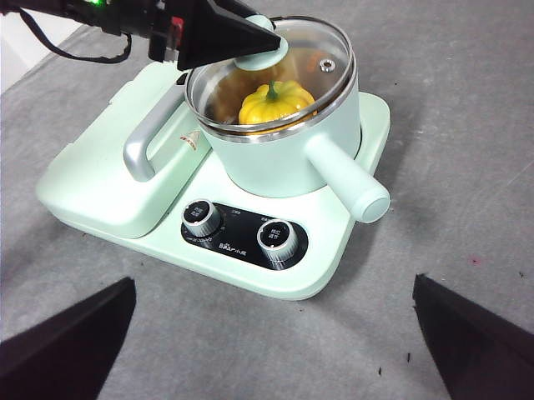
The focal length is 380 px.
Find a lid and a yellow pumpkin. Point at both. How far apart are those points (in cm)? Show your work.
Lid: pixel (312, 46), depth: about 36.2 cm
Yellow pumpkin: pixel (275, 100), depth: about 37.8 cm
Difference across the image: about 5.9 cm
Depth difference = 37.8 - 36.2 = 1.6 cm
Straight-line distance = sqrt(difference across the image^2 + depth difference^2) = sqrt(5.9^2 + 1.6^2) = 6.1 cm
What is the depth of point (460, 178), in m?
0.397
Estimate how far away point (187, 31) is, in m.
0.293
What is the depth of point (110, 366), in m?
0.109
